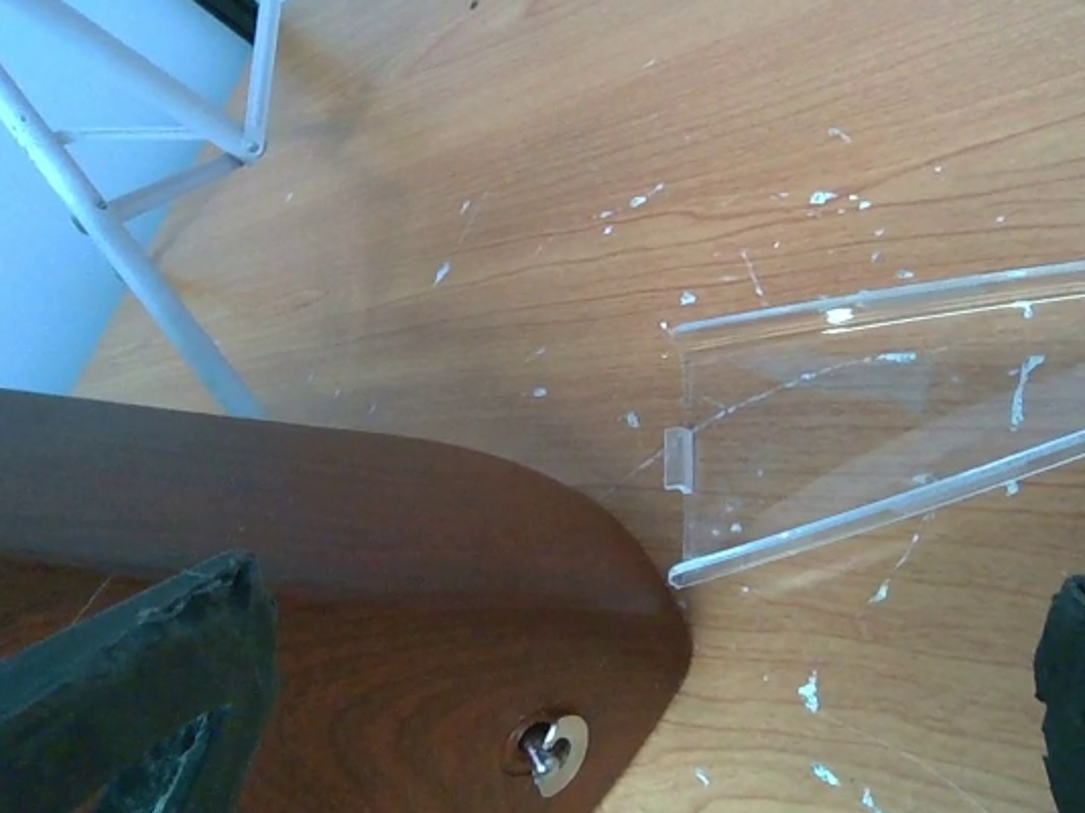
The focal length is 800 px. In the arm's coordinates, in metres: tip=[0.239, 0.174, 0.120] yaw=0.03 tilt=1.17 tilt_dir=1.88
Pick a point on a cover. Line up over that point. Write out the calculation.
Cover: pixel (955, 391)
Spot straight below the gripper: (951, 719)
Offset right in the picture ≈ 0.017 m
Offset up in the picture ≈ 0.077 m
Picture right, in the arm's axes = (cos(yaw), sin(yaw)) = (cos(0.03), sin(0.03)) = (1.000, 0.030)
Picture up, in the arm's axes = (-sin(yaw), cos(yaw)) = (-0.030, 1.000)
Move = offset right * picture right + offset up * picture up = 0.017 * (1.000, 0.030) + 0.077 * (-0.030, 1.000) = (0.015, 0.078) m
New position = tip + move = (0.239, 0.174) + (0.015, 0.078) = (0.254, 0.252) m
Length of the move = sqrt(0.015^2 + 0.078^2) = 0.079 m
Lined up to begin with (within 0.02 m)? 0.079 >= 0.02, so no
